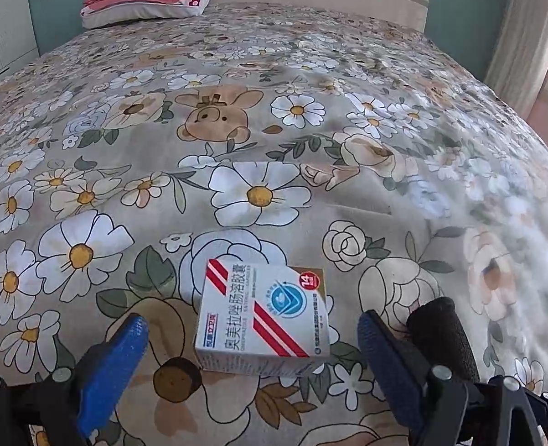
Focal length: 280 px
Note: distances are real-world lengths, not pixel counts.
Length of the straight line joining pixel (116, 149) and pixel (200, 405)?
Measured point to point, pixel (116, 149) and pixel (200, 405) are 23.8 cm apart.
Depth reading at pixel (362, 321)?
Pixel (362, 321) is at a depth of 11.0 cm.
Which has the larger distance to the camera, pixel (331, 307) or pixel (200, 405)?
From the camera's viewpoint, the farther of pixel (331, 307) and pixel (200, 405) is pixel (331, 307).
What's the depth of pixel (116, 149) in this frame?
The distance from the camera to pixel (116, 149) is 23.8 cm.
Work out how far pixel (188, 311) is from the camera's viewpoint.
As far as I can tell, pixel (188, 311) is 14.4 cm from the camera.
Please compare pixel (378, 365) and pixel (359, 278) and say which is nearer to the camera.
Of pixel (378, 365) and pixel (359, 278), the lower depth value goes to pixel (378, 365).
